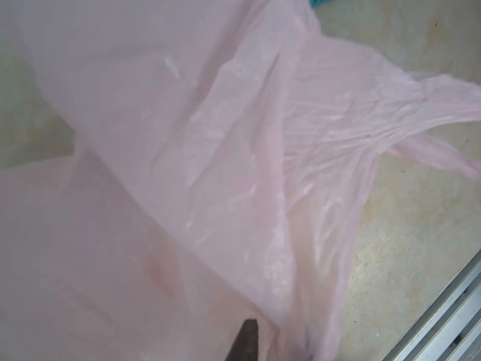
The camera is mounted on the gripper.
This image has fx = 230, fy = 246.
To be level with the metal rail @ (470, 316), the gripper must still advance five inches.
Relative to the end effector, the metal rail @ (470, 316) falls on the right.
